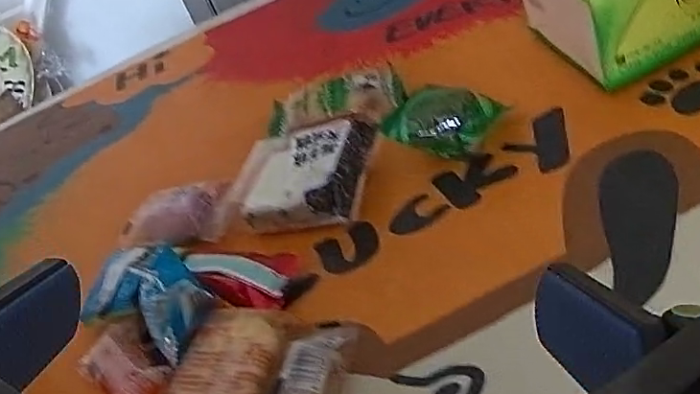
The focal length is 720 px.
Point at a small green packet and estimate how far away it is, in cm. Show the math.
Pixel: (445, 123)
Edge pixels: (400, 105), (486, 133)
Span in pixels = √((486 - 400)² + (133 - 105)²) = 90 px
True span ≈ 4.4 cm
Distance = focal length · true span / span in pixels = 720 · 4.4 / 90 = 35.2 cm
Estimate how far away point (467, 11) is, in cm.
48.0
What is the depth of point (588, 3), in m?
0.316
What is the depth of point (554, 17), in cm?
36.7
